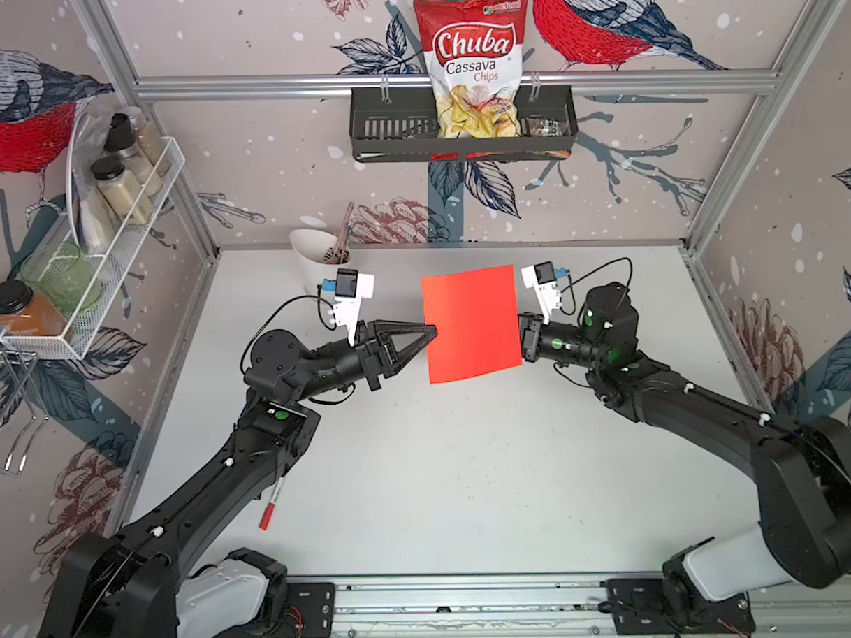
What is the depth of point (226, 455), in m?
0.543
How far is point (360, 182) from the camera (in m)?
1.157
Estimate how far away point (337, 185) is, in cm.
117.1
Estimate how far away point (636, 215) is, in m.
1.242
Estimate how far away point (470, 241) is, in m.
1.275
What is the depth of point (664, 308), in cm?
112.2
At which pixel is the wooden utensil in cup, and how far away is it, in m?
(335, 255), 1.109 m
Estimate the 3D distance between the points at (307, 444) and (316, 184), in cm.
69.9
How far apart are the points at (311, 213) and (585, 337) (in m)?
0.753
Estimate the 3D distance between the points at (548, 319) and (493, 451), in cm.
30.5
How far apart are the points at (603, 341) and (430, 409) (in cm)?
39.4
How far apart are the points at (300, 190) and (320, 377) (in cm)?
66.7
